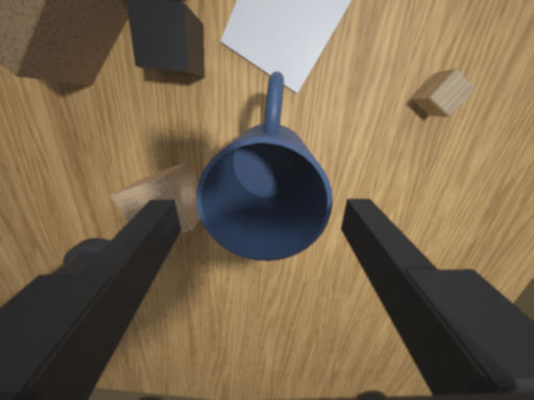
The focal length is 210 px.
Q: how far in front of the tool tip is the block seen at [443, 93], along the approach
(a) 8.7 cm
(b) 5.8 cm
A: (a)
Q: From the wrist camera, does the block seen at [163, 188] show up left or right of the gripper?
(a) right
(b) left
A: (b)
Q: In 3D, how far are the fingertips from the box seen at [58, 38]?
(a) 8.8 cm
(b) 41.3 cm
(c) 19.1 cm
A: (c)
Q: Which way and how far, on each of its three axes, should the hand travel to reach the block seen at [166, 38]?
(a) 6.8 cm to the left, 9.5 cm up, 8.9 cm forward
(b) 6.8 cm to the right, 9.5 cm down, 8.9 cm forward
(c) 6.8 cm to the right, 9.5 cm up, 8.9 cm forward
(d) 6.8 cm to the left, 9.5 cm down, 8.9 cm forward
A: (a)
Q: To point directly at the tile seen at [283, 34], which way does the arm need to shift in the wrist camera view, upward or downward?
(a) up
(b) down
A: (a)
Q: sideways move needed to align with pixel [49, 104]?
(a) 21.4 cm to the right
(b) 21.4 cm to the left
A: (b)
